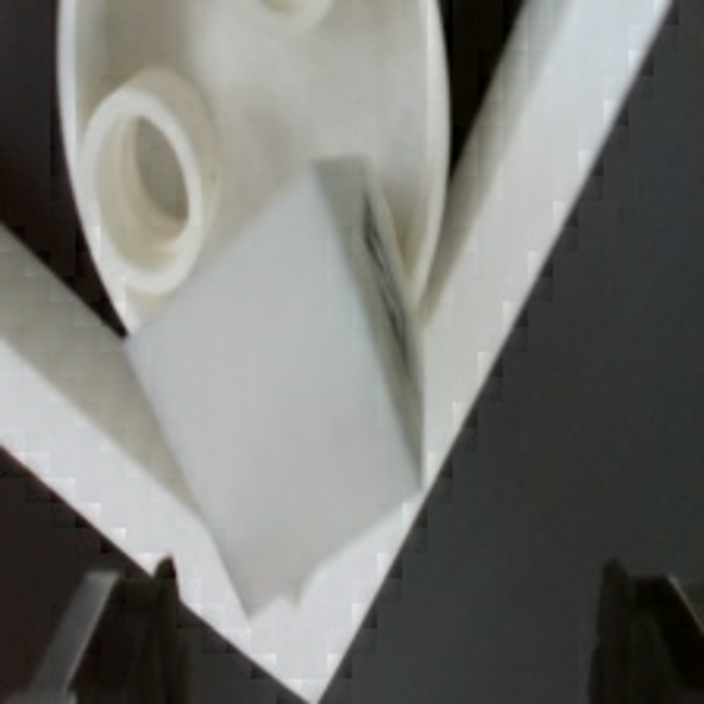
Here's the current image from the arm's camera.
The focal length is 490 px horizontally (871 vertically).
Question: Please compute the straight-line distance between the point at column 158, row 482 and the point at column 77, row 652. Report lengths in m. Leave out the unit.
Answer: 0.092

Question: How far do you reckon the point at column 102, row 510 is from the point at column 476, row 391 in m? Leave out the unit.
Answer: 0.118

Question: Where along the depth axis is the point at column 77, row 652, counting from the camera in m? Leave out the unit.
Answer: 0.067

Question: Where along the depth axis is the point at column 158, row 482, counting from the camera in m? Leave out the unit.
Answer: 0.156

